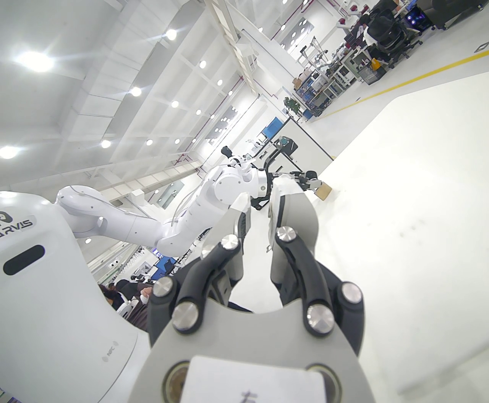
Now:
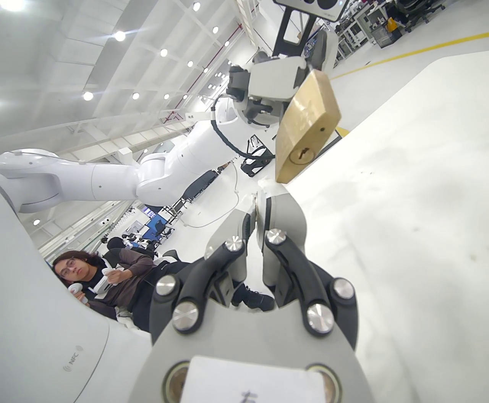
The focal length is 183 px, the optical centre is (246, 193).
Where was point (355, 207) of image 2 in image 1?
[335, 218]
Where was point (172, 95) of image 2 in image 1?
[182, 139]
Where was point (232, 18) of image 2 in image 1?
[234, 72]
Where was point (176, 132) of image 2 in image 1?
[185, 172]
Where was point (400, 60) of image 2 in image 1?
[386, 94]
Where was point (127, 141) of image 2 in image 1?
[140, 183]
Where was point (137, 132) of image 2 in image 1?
[150, 174]
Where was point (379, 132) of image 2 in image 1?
[353, 160]
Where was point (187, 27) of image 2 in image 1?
[195, 82]
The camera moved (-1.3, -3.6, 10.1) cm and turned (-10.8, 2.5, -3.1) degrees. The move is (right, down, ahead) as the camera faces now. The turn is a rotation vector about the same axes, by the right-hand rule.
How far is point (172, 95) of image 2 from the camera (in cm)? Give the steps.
Same point in image 1: (182, 139)
Lens distortion: small
With the camera's turn undone = (182, 139) rotated by (10.8, -2.5, 3.1) degrees = (172, 93)
Parallax in y = 93 - 95 = -2 px, too small to triangulate
Depth by eye ~ 576.8 cm
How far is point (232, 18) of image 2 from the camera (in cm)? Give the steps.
Same point in image 1: (234, 72)
Lens distortion: too large to triangulate
Depth by eye ~ 529.1 cm
